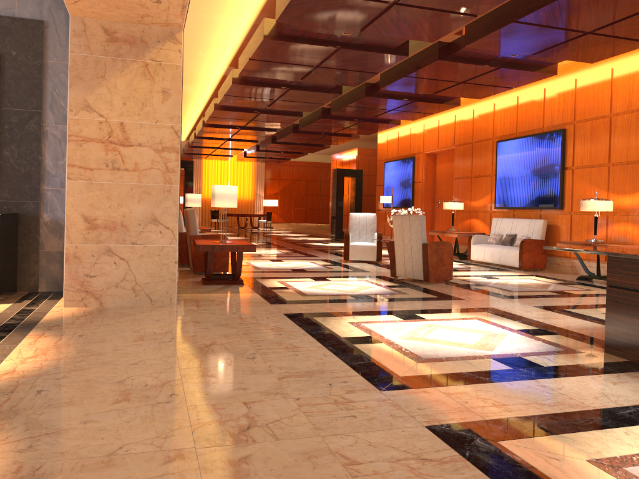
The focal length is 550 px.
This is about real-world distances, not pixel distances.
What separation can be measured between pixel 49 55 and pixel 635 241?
27.7 ft

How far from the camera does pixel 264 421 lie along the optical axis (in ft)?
8.35

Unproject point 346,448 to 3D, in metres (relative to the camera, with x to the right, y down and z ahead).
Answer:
(0.11, 0.95, 2.28)

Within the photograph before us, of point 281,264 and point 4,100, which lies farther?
point 281,264

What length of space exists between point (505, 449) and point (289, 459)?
2.99 feet

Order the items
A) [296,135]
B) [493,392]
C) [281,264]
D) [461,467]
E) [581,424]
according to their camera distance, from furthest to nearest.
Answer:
1. [296,135]
2. [281,264]
3. [493,392]
4. [581,424]
5. [461,467]

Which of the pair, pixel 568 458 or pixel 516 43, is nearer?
pixel 568 458

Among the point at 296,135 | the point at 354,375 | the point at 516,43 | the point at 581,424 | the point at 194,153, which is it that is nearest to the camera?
the point at 581,424

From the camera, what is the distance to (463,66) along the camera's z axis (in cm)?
856

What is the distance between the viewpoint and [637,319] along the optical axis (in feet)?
12.4

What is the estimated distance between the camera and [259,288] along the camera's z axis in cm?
684

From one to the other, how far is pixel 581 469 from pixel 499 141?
1032 cm

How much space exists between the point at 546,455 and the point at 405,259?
566 centimetres

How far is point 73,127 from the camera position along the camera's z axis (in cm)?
519

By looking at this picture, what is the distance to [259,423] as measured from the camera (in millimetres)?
2527

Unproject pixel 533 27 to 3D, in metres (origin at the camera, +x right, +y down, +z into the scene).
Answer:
(2.60, -2.31, 6.70)

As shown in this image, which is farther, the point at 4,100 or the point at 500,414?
the point at 4,100

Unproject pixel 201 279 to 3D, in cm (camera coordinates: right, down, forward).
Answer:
(-161, 85, 751)

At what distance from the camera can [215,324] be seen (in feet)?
15.3

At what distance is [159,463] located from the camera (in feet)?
6.91

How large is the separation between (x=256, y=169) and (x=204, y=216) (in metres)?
3.79

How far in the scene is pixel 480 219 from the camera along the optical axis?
40.8 ft

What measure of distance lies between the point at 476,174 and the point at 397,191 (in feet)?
13.4
